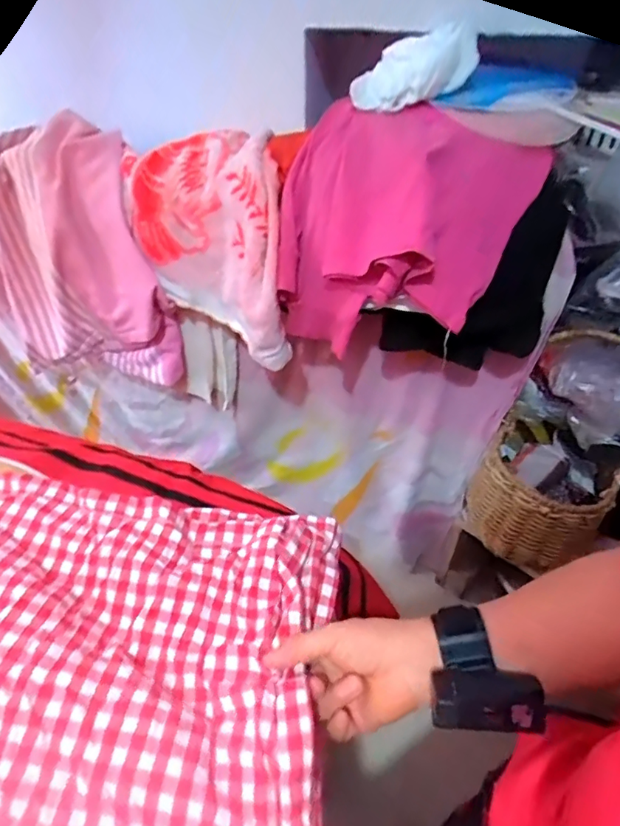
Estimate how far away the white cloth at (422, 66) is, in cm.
54.2
